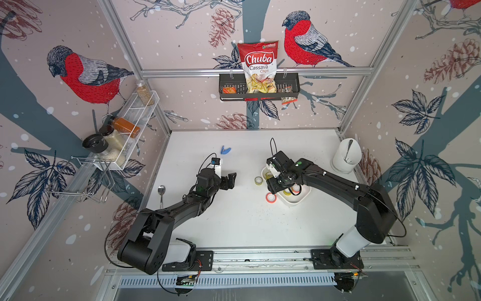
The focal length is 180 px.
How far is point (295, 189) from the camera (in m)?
0.948
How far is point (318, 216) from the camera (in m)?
0.870
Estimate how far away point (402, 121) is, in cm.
78.8
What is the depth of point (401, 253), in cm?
77.0
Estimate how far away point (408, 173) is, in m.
0.769
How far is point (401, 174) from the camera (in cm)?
80.5
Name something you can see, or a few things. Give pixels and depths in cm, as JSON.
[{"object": "blue tape dispenser", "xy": [224, 151], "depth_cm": 109.2}, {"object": "white utensil holder cup", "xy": [347, 156], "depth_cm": 97.6}, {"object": "spoon in holder cup", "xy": [350, 143], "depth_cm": 96.4}]
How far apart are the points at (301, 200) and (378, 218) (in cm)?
41.2
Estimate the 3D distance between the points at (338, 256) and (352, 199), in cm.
31.7
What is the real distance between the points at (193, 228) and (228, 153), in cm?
44.9
